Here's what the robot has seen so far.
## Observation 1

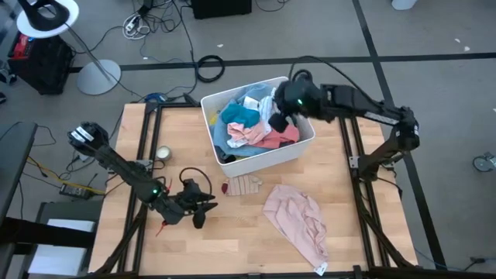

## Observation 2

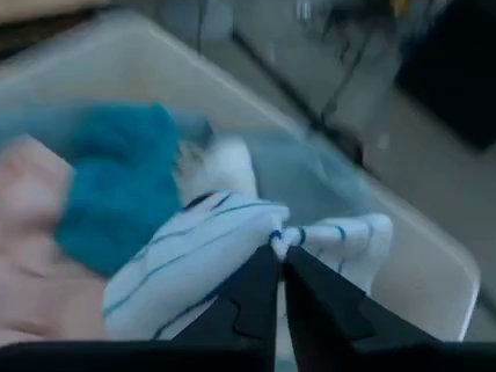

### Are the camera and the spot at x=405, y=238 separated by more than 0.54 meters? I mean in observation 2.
no

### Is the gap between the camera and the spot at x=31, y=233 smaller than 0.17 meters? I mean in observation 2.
no

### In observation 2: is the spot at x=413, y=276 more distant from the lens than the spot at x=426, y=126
no

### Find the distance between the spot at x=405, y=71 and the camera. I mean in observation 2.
1.97 meters

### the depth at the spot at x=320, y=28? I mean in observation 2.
2.17 meters

